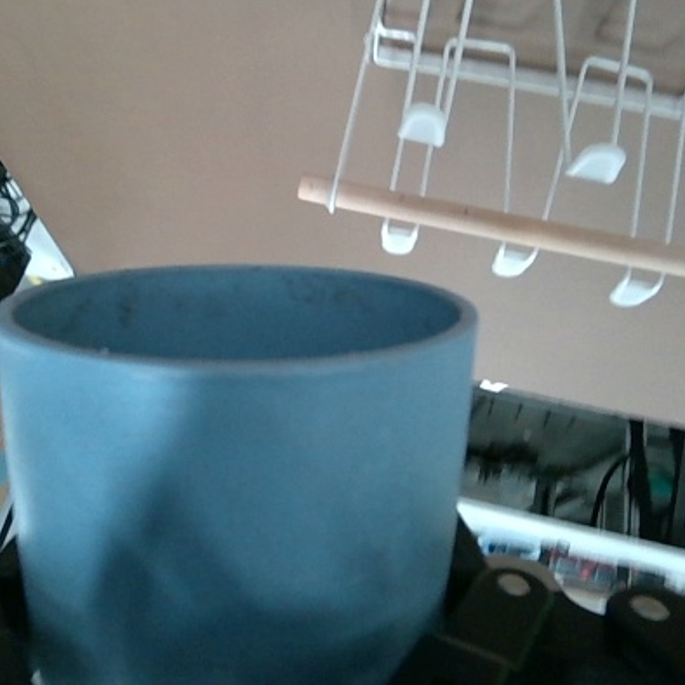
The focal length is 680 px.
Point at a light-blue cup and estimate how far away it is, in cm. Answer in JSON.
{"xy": [233, 440], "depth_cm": 7.9}
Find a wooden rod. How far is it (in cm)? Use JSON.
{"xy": [571, 240], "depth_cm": 32.7}
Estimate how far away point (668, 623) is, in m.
0.098
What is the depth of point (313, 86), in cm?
53.1
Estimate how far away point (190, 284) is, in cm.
14.3
